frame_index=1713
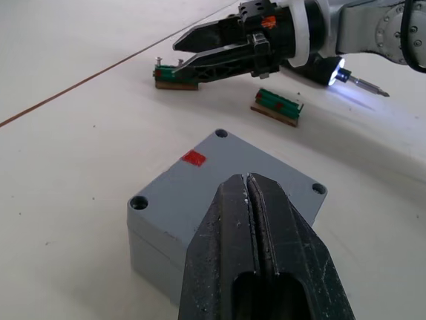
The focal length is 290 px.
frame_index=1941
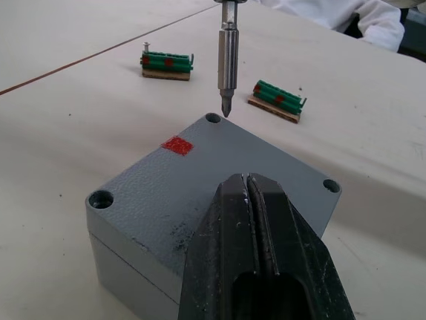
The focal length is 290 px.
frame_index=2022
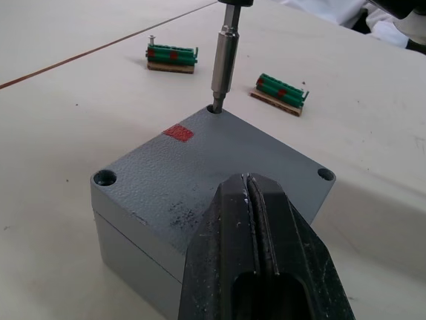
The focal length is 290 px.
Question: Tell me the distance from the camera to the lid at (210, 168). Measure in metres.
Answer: 0.120

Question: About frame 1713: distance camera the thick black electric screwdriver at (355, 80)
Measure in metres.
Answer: 0.393

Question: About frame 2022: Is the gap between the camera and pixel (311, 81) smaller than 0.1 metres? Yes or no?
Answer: no

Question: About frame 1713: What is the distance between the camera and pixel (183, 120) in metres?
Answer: 0.267

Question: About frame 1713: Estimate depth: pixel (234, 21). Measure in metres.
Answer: 0.285

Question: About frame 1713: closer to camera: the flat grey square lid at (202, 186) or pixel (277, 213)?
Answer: pixel (277, 213)

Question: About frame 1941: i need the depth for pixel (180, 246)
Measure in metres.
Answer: 0.091

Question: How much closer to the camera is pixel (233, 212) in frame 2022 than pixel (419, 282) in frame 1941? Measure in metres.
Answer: 0.089

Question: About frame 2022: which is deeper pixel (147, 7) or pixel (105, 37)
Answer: pixel (147, 7)

